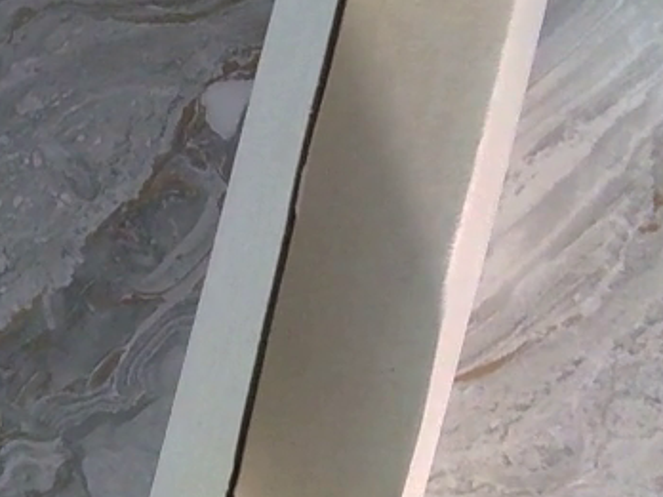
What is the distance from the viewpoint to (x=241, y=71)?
0.242 metres

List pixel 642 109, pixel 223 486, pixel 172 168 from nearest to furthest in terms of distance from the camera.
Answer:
pixel 223 486
pixel 642 109
pixel 172 168

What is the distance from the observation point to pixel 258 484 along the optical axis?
0.082 metres

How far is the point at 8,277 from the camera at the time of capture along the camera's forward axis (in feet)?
0.812

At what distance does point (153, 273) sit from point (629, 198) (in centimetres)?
14.0

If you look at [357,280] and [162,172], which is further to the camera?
[162,172]

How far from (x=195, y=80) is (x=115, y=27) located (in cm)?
3.8

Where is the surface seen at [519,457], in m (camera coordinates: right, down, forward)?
(0.050, 0.056, 0.206)

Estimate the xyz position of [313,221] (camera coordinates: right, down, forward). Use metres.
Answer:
(-0.002, -0.003, 0.086)

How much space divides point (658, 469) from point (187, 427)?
0.506 ft

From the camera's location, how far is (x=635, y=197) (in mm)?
212

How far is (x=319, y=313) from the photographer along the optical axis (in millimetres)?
85

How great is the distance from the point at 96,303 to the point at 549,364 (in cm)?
14.0

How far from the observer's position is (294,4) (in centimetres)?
9.2

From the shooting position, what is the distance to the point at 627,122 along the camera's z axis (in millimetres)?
216

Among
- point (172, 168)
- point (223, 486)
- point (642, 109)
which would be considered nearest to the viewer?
point (223, 486)

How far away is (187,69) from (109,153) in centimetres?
3.8

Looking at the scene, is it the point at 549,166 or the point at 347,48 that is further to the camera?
the point at 549,166

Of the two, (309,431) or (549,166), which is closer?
(309,431)

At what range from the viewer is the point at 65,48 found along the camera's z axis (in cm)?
25.8

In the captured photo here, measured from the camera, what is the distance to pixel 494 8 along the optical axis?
92 mm

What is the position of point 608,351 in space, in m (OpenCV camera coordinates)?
(0.072, 0.027, 0.206)
